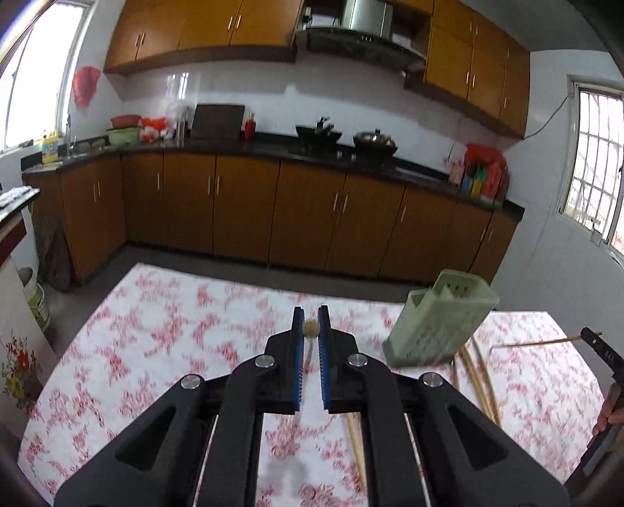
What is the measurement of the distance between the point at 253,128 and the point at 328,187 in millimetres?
832

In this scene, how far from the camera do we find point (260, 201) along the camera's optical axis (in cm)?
139.8

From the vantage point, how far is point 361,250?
5.169 feet

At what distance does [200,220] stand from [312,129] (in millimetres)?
918

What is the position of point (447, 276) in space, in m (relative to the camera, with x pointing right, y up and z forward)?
(0.200, -0.034, 0.314)

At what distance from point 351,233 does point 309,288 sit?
0.44 m

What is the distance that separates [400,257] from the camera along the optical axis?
63.40 inches

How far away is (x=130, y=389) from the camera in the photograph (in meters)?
0.20

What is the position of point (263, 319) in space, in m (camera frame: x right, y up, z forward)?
(-0.075, -0.104, 0.366)

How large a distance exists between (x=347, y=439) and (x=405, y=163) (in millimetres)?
2033

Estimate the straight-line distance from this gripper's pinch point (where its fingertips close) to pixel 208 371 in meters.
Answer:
0.22

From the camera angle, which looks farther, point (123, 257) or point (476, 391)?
point (123, 257)

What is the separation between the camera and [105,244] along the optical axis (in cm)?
121.0

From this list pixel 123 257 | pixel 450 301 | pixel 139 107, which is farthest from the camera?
pixel 139 107

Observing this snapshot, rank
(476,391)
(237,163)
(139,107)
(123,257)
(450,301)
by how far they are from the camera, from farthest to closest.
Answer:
(139,107) > (123,257) > (237,163) > (476,391) > (450,301)

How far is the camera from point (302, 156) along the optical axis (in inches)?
51.72

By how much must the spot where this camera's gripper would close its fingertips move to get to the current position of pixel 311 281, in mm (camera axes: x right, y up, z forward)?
(3, -153, 1478)

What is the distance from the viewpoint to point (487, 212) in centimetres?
143.5

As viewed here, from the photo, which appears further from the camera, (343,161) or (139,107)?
(139,107)

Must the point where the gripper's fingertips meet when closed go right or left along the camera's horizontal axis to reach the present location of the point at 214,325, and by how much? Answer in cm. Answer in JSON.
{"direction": "left", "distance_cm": 14.7}

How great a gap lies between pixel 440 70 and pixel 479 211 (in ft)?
3.55

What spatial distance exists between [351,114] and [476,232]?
4.363 ft

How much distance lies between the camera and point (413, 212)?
1.45 metres

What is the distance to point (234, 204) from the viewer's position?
54.95 inches

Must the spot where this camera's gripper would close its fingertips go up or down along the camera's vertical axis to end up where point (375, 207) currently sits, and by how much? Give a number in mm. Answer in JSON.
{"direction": "up", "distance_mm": 319}

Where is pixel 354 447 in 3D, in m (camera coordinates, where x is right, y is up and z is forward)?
(0.049, -0.221, 0.205)

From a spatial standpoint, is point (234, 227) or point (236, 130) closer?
point (234, 227)
